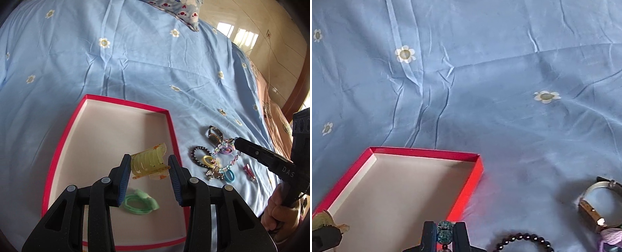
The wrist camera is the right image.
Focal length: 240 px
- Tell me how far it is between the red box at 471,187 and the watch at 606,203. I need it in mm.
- 160 millimeters
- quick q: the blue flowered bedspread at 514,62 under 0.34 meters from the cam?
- No
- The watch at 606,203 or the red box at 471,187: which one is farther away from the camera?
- The red box
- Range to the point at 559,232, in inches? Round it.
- 8 inches
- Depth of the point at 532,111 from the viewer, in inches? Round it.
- 15 inches
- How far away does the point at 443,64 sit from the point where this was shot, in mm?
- 522 millimeters
